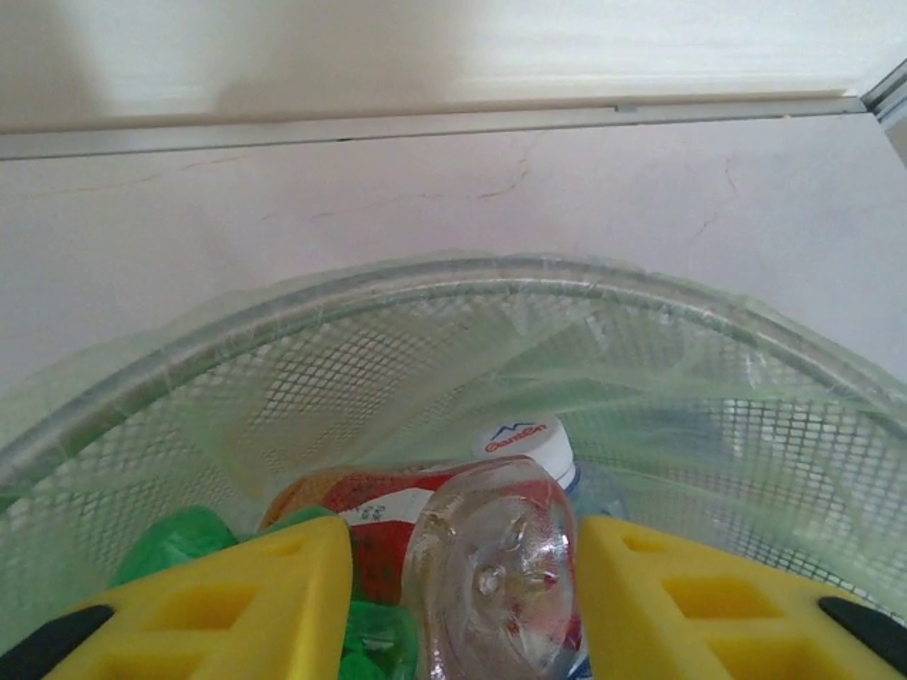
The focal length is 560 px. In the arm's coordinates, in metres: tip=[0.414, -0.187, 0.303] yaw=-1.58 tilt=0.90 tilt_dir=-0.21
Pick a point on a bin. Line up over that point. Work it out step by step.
Bin: pixel (427, 284)
Going straight down, the gripper lands at: (425, 558)
Offset right in the image ≈ -0.006 m
Offset up in the image ≈ 0.050 m
Image right, in the arm's axes = (cos(yaw), sin(yaw)) = (cos(-1.58), sin(-1.58)) = (-0.009, -1.000)
Image up, in the arm's axes = (-sin(yaw), cos(yaw)) = (1.000, -0.009)
Move = offset right × image right + offset up × image up = -0.006 × (-0.009, -1.000) + 0.050 × (1.000, -0.009) = (0.050, 0.006) m
Goal = tip + move = (0.414, -0.187) + (0.050, 0.006) = (0.464, -0.181) m
Distance to move = √(0.050² + 0.006²) = 0.050 m
Lined up before the move (within 0.02 m)? 0.050 ≥ 0.02, so no
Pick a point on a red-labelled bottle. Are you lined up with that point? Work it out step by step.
Red-labelled bottle: pixel (362, 517)
Going straight down, the gripper lands at: (425, 558)
Offset right in the image ≈ -0.014 m
Offset up in the image ≈ 0.008 m
Image right, in the arm's axes = (cos(yaw), sin(yaw)) = (cos(-1.58), sin(-1.58)) = (-0.009, -1.000)
Image up, in the arm's axes = (-sin(yaw), cos(yaw)) = (1.000, -0.009)
Move = offset right × image right + offset up × image up = -0.014 × (-0.009, -1.000) + 0.008 × (1.000, -0.009) = (0.008, 0.014) m
Goal = tip + move = (0.414, -0.187) + (0.008, 0.014) = (0.422, -0.173) m
Distance to move = √(0.008² + 0.014²) = 0.016 m
Lined up (within 0.02 m)? 0.016 < 0.02, so yes
